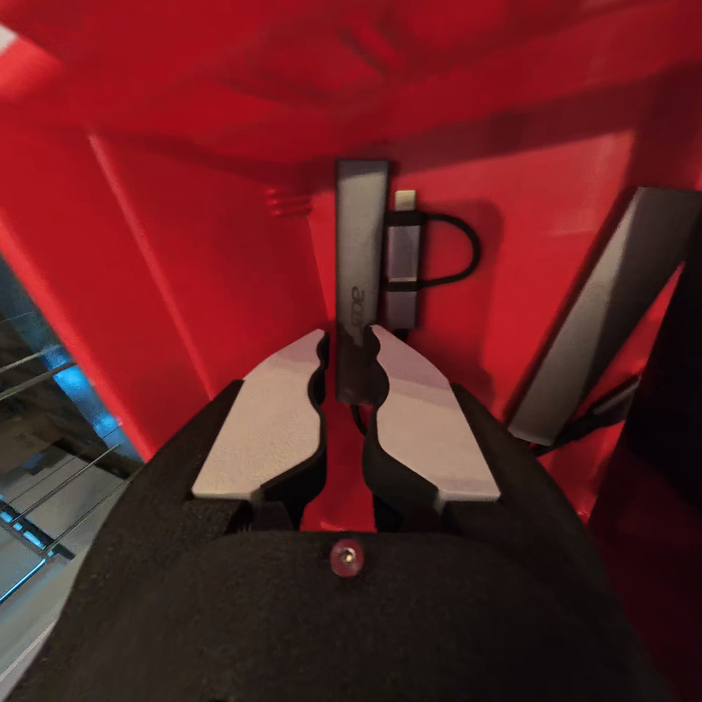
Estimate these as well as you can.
the spot at x=512, y=411 depth ... 5.4 inches.
more distant: the spot at x=679, y=596 or the spot at x=548, y=421 ... The spot at x=548, y=421.
the spot at x=201, y=145 camera range ... 3.5 inches.
the spot at x=296, y=381-the spot at x=180, y=461 closer to camera ... The spot at x=180, y=461.
the spot at x=679, y=596 to the spot at x=201, y=145 dist ... 7.7 inches.
distance from camera to the spot at x=664, y=457 ... 3.7 inches.
